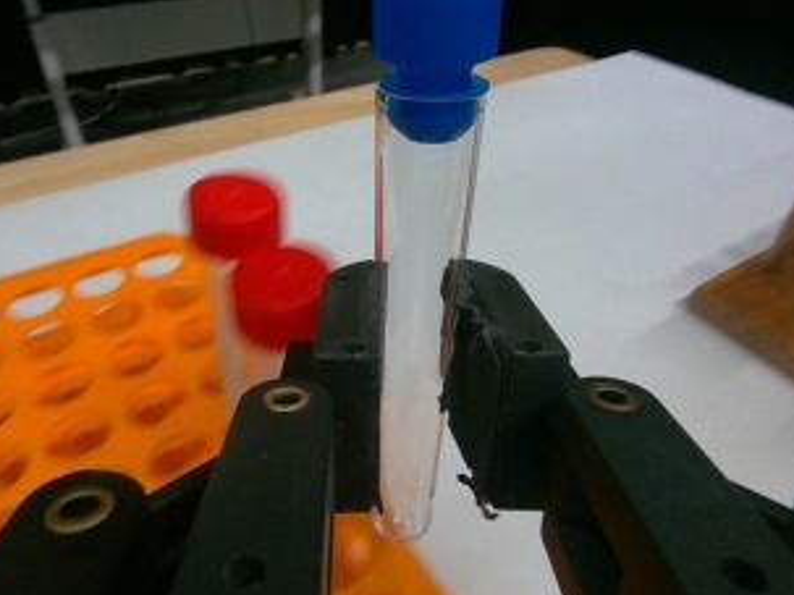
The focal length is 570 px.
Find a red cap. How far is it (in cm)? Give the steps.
Location: (231, 197)
Opposite edges: (189, 220), (280, 210)
Size in the image = sqrt((280 - 189)^2 + (220 - 210)^2) = 92 px
Physical size: about 1.9 cm
Depth = focal length * physical size / size in the image = 570 * 1.9 / 92 = 11.8 cm
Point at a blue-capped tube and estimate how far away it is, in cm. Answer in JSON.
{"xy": [436, 11], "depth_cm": 5.4}
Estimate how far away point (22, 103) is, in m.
1.877
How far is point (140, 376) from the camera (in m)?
0.181
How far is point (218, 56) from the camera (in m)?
2.131
